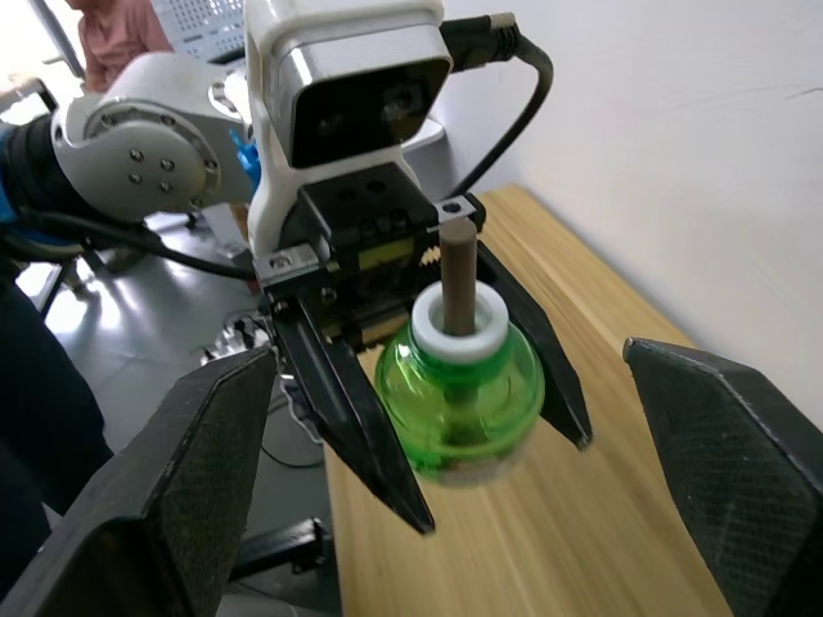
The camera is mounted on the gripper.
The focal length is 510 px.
### narrower than 6 cm, the green bottle seen at column 461, row 397?
Options: No | Yes
Yes

